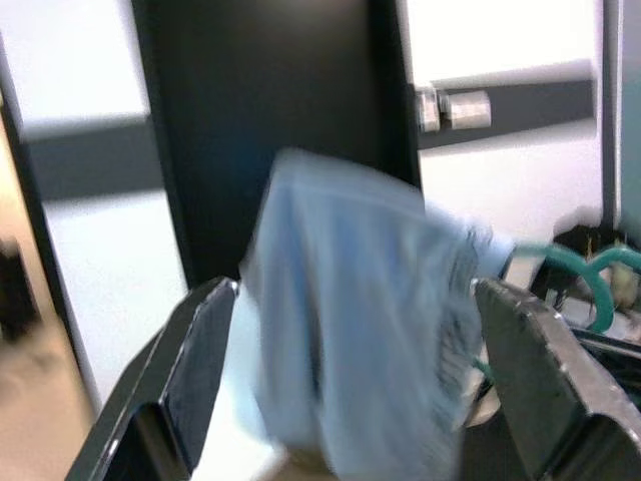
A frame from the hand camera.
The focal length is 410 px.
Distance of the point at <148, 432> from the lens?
approximately 6.8 cm
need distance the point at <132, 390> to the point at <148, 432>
approximately 0.8 cm
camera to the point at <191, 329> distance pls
approximately 8.2 cm
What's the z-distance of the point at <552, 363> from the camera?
approximately 7.5 cm
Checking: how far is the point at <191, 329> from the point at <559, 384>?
approximately 7.0 cm
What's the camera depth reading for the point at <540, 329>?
approximately 8.1 cm
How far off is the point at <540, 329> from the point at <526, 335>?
approximately 0.4 cm
